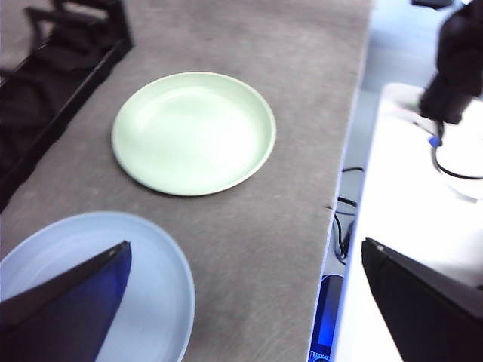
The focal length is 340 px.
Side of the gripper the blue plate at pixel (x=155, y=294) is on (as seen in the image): left
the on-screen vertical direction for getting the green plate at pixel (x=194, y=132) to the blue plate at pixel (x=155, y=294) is down
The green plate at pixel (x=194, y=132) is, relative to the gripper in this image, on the left.
